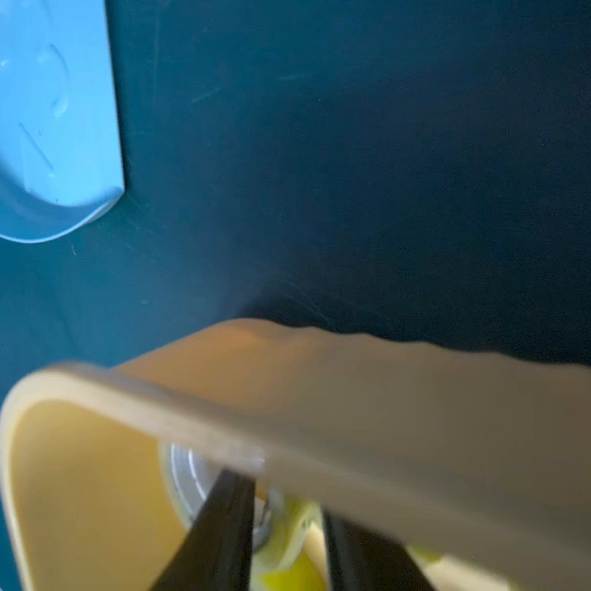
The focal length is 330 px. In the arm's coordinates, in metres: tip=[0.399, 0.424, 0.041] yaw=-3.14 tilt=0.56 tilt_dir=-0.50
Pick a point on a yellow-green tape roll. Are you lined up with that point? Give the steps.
Yellow-green tape roll: pixel (284, 547)
Spot straight below the gripper: (312, 432)
Gap right in the picture ≈ 0.002 m
Gap up in the picture ≈ -0.023 m
Picture right, in the arm's axes = (cos(yaw), sin(yaw)) = (cos(-3.14), sin(-3.14)) = (-1.000, -0.002)
Picture up, in the arm's axes = (-sin(yaw), cos(yaw)) = (0.002, -1.000)
Move = gap right * picture right + gap up * picture up = 0.002 * (-1.000, -0.002) + (-0.023) * (0.002, -1.000) = (-0.002, 0.023) m
Target = tip + move = (0.399, 0.424) + (-0.002, 0.023) = (0.397, 0.447) m
Length of the move = sqrt((-0.002)^2 + 0.023^2) = 0.023 m
Lined up (within 0.02 m)? 0.023 >= 0.02, so no
